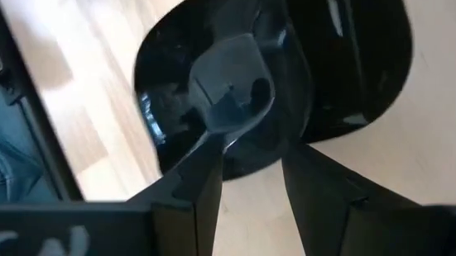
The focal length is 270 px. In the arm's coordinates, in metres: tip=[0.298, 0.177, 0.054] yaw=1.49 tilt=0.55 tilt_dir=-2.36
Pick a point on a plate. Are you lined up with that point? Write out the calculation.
Plate: pixel (223, 116)
Going straight down, the gripper lands at: (259, 150)
Offset right in the image ≈ -0.015 m
Offset up in the image ≈ 0.015 m
Image right, in the arm's axes = (cos(yaw), sin(yaw)) = (cos(1.49), sin(1.49)) = (0.081, 0.997)
Image up, in the arm's axes = (-sin(yaw), cos(yaw)) = (-0.997, 0.081)
Move = offset right * image right + offset up * image up = -0.015 * (0.081, 0.997) + 0.015 * (-0.997, 0.081) = (-0.016, -0.014) m
New position = tip + move = (0.298, 0.177) + (-0.016, -0.014) = (0.282, 0.163) m
Length of the move = sqrt((-0.016)^2 + (-0.014)^2) = 0.021 m
Lined up (within 0.02 m)? 0.021 >= 0.02, so no
